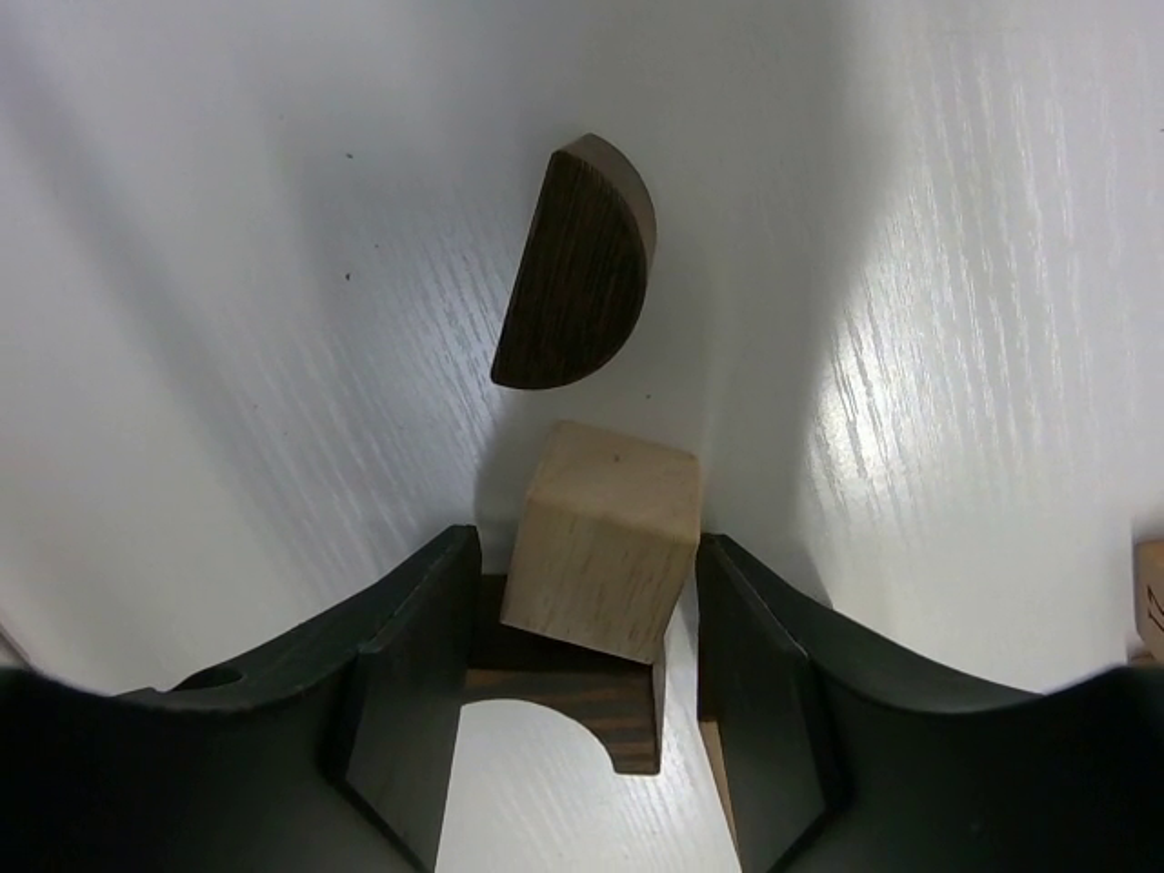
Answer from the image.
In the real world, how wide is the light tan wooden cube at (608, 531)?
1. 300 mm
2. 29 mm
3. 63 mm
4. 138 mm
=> 2.
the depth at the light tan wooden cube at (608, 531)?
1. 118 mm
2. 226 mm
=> 1.
